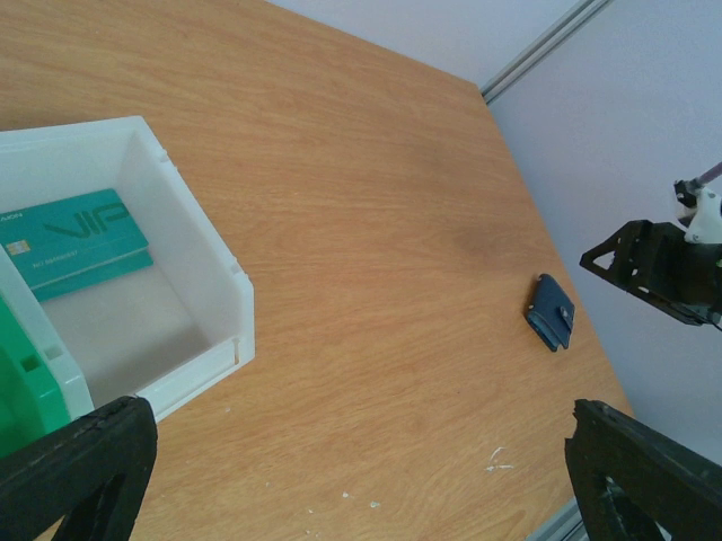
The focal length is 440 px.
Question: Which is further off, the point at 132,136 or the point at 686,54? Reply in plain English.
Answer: Of the point at 132,136 and the point at 686,54, the more distant from the viewpoint is the point at 686,54.

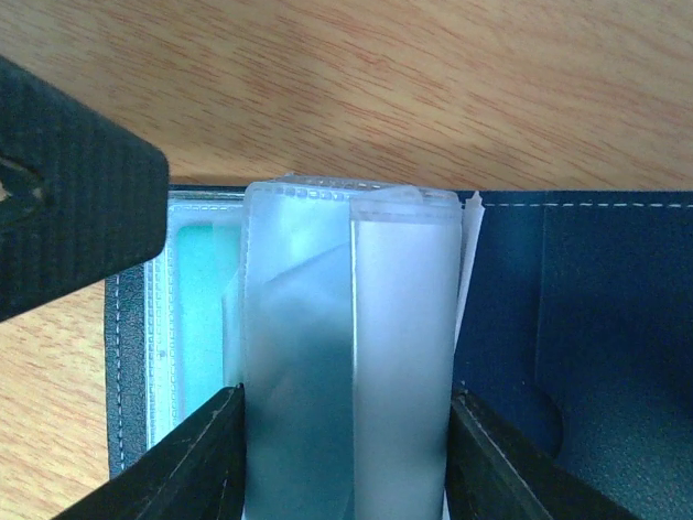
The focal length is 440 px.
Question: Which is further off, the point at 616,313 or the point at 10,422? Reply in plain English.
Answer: Of the point at 616,313 and the point at 10,422, the more distant from the viewpoint is the point at 10,422.

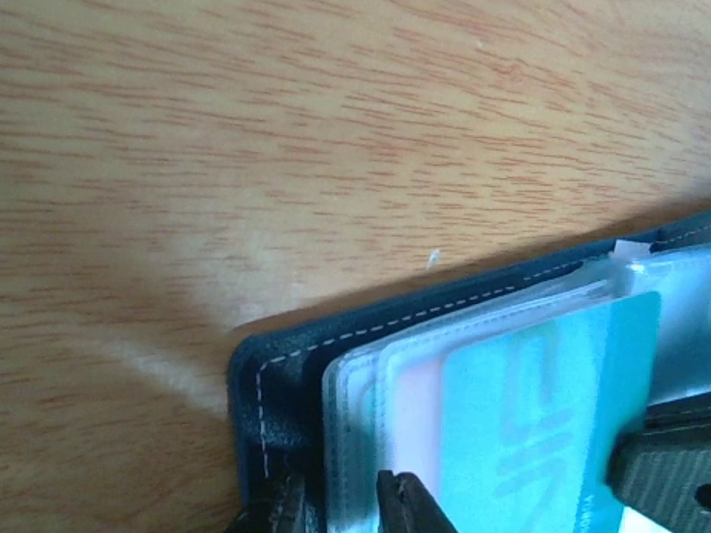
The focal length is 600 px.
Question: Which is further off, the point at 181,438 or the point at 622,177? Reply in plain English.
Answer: Of the point at 181,438 and the point at 622,177, the more distant from the viewpoint is the point at 622,177.

